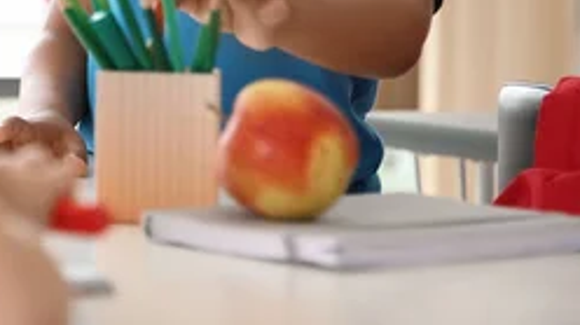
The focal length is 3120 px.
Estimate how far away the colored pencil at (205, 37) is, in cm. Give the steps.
Edge pixels: (217, 10), (200, 73)
True size across the line of sight ≈ 4.0 cm
Size in the image = √((217 − 200)² + (73 − 10)²) = 65 px
Depth = focal length × true size ÷ size in the image = 3120 × 4.0 ÷ 65 = 192.0 cm
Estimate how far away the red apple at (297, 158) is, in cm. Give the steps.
Edge pixels: (288, 81), (288, 220)
True size across the line of sight ≈ 8.3 cm
Size in the image = 220 − 81 = 139 px
Depth = focal length × true size ÷ size in the image = 3120 × 8.3 ÷ 139 = 186.3 cm
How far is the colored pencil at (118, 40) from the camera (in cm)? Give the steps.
Edge pixels: (100, 10), (129, 70)
True size across the line of sight ≈ 4.1 cm
Size in the image = √((129 − 100)² + (70 − 10)²) = 67 px
Depth = focal length × true size ÷ size in the image = 3120 × 4.1 ÷ 67 = 190.9 cm
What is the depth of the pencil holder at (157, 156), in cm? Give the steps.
Edge pixels: (135, 71), (135, 223)
True size across the line of sight ≈ 9.4 cm
Size in the image = 223 − 71 = 152 px
Depth = focal length × true size ÷ size in the image = 3120 × 9.4 ÷ 152 = 192.9 cm
